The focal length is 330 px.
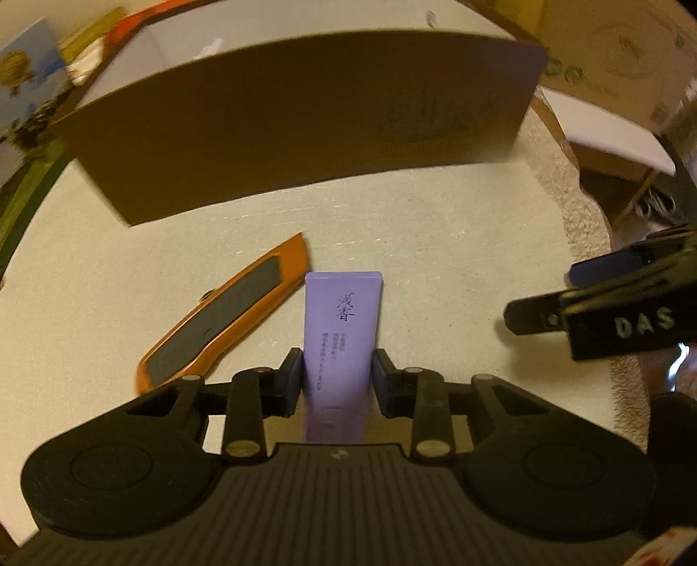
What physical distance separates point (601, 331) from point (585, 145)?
47.6 cm

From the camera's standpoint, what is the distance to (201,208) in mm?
235

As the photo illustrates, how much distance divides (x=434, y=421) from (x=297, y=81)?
0.585 feet

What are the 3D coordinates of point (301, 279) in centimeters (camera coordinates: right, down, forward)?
(-2.2, 0.1, 19.3)

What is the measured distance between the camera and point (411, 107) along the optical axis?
0.191 metres

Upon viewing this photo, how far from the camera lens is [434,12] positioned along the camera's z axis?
27.0 centimetres

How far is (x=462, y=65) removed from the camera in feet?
0.533

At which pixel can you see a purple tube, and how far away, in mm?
(342, 322), 151 mm

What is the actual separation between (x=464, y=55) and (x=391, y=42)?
0.049m

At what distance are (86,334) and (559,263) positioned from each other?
0.358 m

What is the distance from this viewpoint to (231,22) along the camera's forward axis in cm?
28.1

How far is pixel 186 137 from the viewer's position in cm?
17.6

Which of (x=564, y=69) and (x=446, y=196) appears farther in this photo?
(x=564, y=69)

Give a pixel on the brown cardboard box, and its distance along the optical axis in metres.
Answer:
(305, 118), 0.186 metres

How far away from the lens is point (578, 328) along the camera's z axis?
91 millimetres

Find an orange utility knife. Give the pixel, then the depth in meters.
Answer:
[227,318], 0.175 meters

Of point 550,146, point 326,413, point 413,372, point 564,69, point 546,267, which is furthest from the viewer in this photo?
point 564,69

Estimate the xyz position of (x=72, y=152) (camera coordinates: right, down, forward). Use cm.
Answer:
(-17.8, -8.4, 15.1)

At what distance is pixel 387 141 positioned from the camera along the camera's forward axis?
0.711ft

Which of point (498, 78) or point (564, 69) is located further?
point (564, 69)
